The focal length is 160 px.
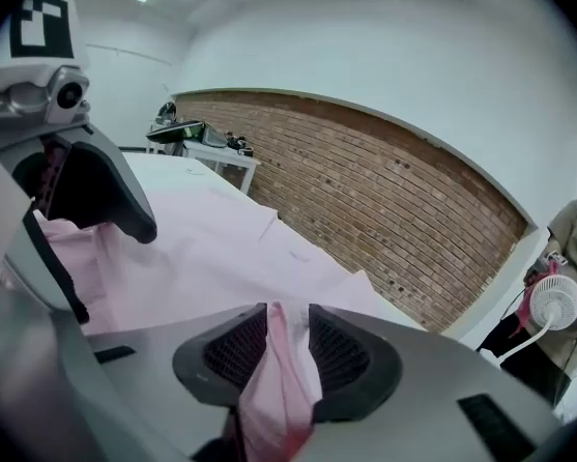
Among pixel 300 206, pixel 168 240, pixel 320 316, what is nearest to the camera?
pixel 320 316

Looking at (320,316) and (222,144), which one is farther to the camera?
(222,144)

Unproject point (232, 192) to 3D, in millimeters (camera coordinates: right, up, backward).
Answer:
(-146, 102, -389)

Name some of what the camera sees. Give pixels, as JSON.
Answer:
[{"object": "cloth", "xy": [278, 387]}]

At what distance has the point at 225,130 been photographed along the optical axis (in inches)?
65.34

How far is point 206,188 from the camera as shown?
335 millimetres

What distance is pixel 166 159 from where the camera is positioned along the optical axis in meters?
0.43

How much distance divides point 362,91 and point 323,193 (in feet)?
2.62

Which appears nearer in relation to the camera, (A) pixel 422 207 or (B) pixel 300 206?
(A) pixel 422 207

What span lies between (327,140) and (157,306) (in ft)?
4.38

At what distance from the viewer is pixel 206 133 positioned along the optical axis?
0.96 meters

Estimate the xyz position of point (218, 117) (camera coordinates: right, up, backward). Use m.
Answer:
(-0.933, 1.505, -1.700)

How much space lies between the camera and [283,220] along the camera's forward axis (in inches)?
57.24

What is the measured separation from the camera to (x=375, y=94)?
2.475 ft

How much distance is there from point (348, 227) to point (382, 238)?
26.6cm

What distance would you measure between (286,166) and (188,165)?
3.298ft

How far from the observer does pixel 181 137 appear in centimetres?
88.7

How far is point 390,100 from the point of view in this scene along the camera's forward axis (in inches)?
28.41
